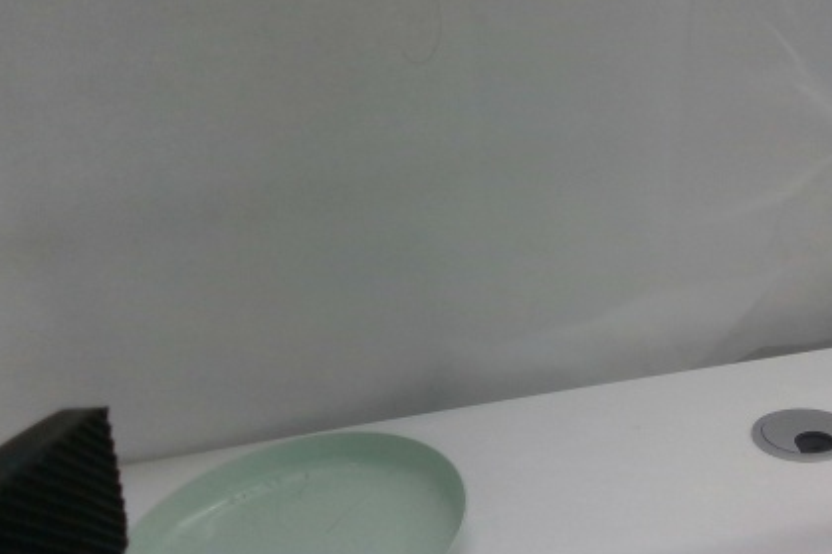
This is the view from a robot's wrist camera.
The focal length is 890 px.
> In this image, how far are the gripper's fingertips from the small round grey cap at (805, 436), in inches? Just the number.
17.4
